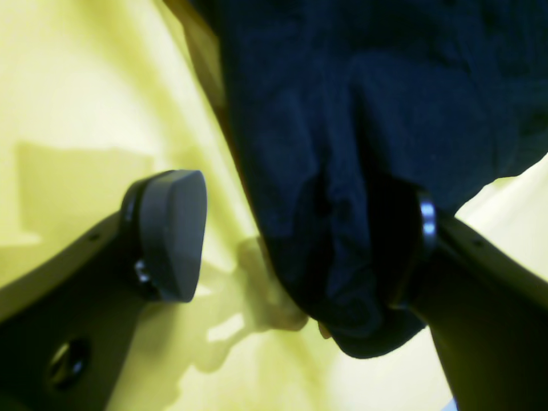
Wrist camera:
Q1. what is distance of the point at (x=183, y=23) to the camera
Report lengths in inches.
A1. 4.2 inches.

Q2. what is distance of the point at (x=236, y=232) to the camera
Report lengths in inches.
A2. 5.4 inches.

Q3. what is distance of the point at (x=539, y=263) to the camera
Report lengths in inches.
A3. 13.1 inches.

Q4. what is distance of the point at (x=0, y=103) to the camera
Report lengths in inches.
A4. 4.1 inches.

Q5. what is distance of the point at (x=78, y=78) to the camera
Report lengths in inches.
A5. 4.4 inches.

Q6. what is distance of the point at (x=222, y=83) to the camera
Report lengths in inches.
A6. 4.7 inches.

